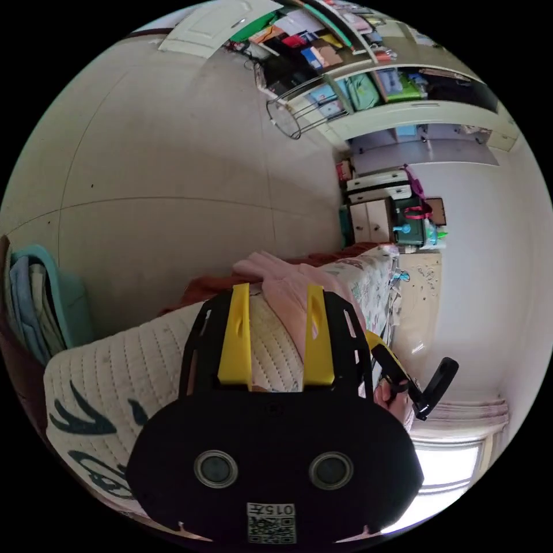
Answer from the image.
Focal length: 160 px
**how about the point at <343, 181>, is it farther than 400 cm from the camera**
no

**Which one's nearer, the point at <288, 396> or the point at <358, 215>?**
the point at <288, 396>

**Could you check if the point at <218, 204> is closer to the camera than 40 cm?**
no

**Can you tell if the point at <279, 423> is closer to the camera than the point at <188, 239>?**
yes

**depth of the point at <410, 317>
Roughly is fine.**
approx. 186 cm

